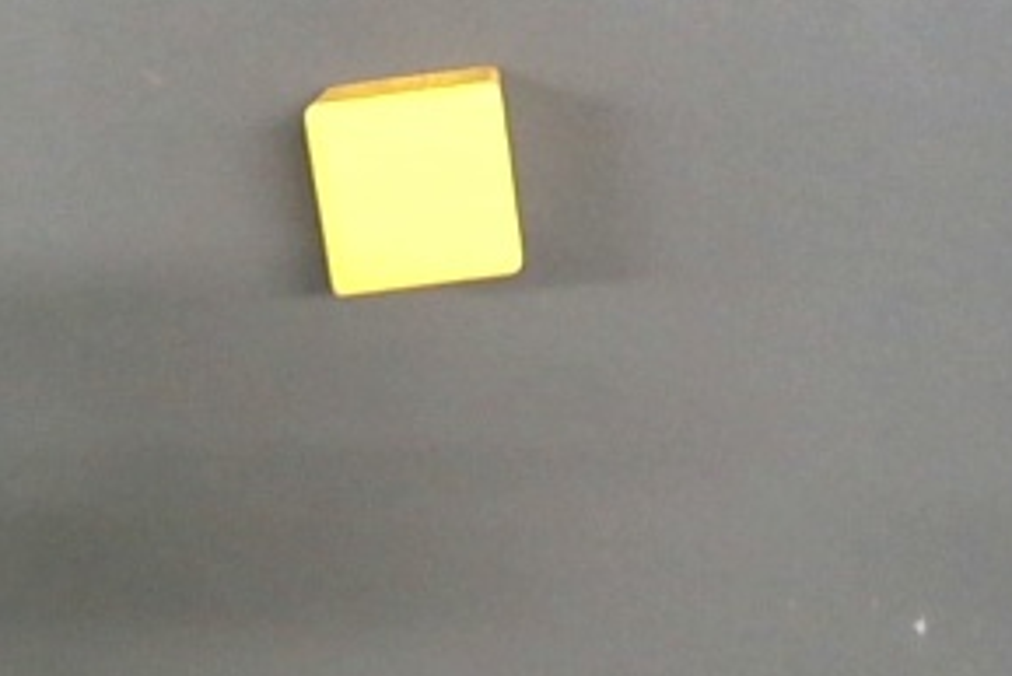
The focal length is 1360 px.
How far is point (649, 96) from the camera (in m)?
0.39
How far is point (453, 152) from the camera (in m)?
0.34
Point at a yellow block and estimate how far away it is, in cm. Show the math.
Location: (407, 152)
Opposite edges: (400, 77), (427, 285)
Apparent span = √((427 - 400)² + (285 - 77)²) = 210 px
Real span ≈ 5.3 cm
Depth = focal length × real span / apparent span = 1360 × 5.3 / 210 = 34.3 cm
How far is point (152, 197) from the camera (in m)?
0.40
